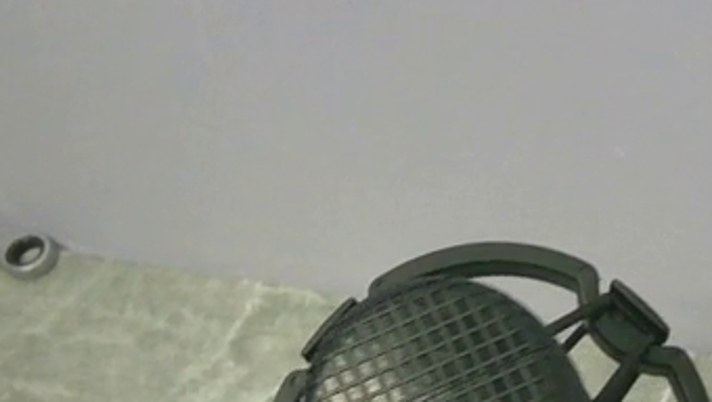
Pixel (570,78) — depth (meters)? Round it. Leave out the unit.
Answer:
0.41
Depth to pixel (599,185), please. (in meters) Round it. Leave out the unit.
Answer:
0.46
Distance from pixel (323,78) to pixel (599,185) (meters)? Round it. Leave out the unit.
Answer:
0.15
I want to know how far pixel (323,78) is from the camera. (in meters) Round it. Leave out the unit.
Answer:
0.47
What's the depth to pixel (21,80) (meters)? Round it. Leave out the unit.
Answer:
0.55
